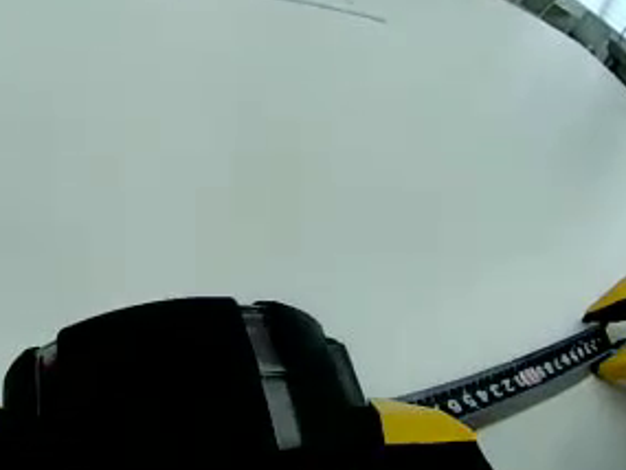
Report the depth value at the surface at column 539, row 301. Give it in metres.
0.278
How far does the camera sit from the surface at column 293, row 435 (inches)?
3.0
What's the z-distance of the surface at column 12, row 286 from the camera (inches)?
5.8
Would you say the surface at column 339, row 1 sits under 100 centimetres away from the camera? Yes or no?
Yes.
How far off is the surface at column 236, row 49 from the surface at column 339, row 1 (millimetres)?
258
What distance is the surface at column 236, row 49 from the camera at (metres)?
0.334
